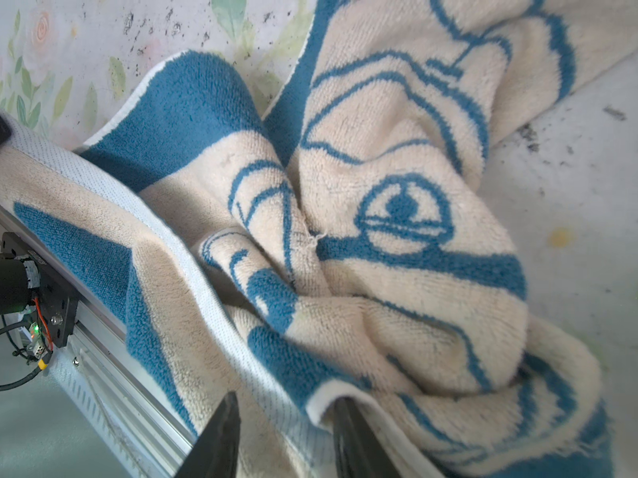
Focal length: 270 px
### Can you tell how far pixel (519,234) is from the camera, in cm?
13.4 centimetres

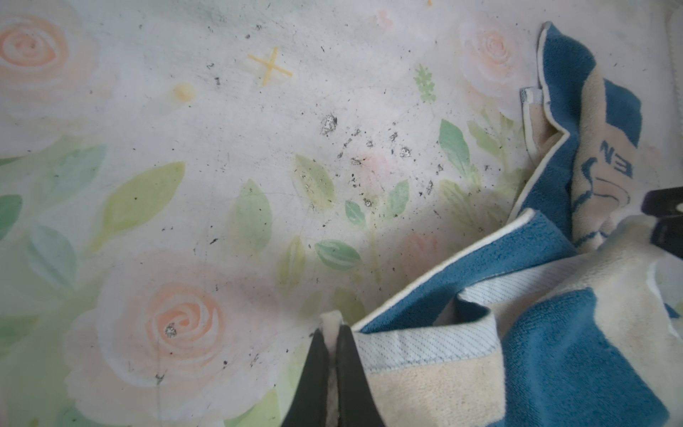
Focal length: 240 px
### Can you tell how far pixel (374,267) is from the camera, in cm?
18.7 centimetres

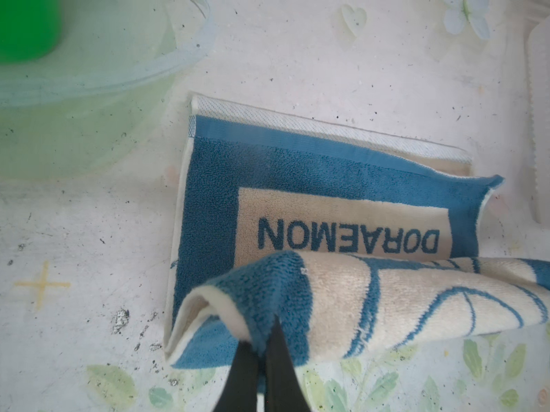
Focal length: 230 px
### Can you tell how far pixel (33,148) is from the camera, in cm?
16.0 centimetres

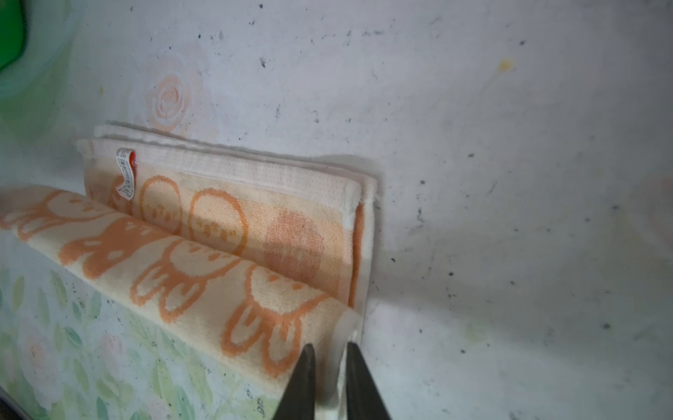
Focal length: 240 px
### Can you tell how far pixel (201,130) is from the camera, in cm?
16.6 centimetres

